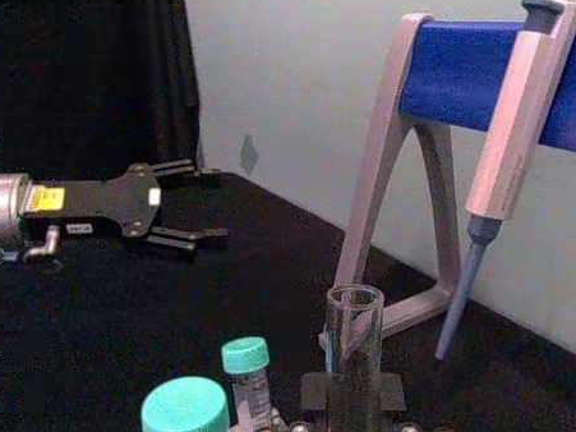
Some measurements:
Along the viewing direction, how far away is the test tube near (355, 350)? (Unit: mm)
Write none for anything that's not in the picture.
=> 138 mm
Is pixel (362, 421) nearer to the point the photo was taken from than pixel (167, 354)?
=> yes
